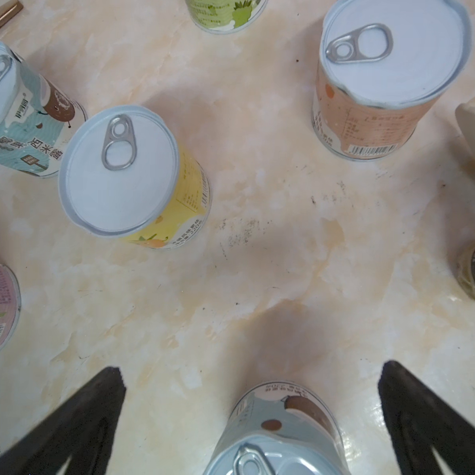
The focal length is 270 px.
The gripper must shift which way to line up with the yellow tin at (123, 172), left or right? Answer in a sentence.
To line up with the yellow tin at (123, 172), the gripper must shift left.
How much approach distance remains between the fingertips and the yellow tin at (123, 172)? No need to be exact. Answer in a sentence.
Depth-wise, along the approach, the yellow tin at (123, 172) lies in front of the fingers by 9 cm.
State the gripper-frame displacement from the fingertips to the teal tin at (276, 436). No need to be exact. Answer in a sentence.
The TCP reaches the teal tin at (276, 436) after a tool-frame translation of 1 cm to the right, 4 cm down and 0 cm forward.
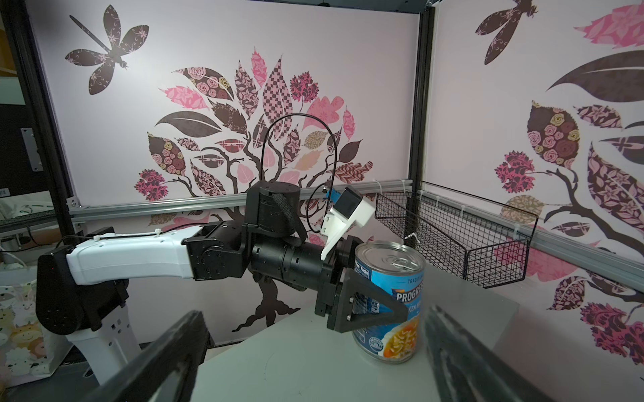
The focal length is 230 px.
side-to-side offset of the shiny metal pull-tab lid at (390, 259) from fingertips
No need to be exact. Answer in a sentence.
The side-to-side move that centers the gripper on the shiny metal pull-tab lid at (390, 259) is 10 cm to the right.
